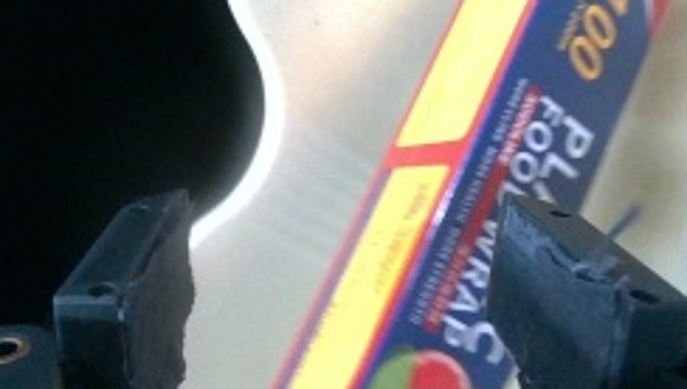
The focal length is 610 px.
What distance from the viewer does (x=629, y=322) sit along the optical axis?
74mm

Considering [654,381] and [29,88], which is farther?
[29,88]

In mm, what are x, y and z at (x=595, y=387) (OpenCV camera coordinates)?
(31, 24, 79)

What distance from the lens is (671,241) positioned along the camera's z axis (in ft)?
0.89

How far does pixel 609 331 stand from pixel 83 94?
0.64m

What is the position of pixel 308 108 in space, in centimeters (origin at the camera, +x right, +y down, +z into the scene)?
(-1.5, -3.5, 25.2)

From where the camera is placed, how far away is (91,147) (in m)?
0.60

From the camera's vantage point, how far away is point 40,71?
2.147 feet

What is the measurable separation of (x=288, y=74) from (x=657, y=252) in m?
0.17

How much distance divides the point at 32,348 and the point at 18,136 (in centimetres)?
67.3

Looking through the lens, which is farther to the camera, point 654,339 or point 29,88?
point 29,88

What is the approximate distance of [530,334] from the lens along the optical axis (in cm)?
9.7

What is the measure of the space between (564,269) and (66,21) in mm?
691

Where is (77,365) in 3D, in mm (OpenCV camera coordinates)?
(-32, 21, 71)

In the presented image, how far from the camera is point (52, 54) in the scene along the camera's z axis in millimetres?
653

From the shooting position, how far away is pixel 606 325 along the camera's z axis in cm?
7.7

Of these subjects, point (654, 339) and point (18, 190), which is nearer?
point (654, 339)

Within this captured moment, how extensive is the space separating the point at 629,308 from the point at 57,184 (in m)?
0.64

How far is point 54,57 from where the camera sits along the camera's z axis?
2.135 feet

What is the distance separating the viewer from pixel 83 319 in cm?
6.9
